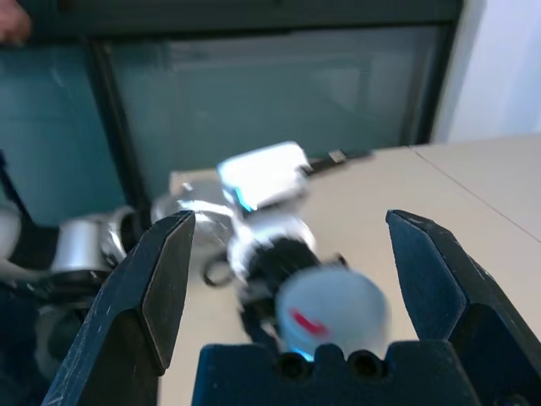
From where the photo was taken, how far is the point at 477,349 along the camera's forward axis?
7.8cm

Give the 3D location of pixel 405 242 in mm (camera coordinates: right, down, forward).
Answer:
(48, 13, 113)

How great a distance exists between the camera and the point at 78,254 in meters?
0.330

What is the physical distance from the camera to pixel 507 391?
69mm

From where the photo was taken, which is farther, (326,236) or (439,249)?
(326,236)

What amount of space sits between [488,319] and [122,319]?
0.085m

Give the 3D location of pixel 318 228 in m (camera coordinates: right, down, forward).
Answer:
(0.099, 0.046, 0.616)

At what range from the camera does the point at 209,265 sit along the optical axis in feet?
1.778

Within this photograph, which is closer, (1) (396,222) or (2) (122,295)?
(2) (122,295)

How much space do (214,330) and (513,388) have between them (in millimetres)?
402

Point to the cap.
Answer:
(334, 317)

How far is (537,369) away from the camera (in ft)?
0.208

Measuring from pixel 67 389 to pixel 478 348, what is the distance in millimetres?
89

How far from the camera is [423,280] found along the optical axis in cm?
9.9

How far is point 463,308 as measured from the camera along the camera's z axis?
7.8 centimetres

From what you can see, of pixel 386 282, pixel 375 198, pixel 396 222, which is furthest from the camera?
pixel 375 198

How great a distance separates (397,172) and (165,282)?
31.35 inches

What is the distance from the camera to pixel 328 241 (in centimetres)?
58.1
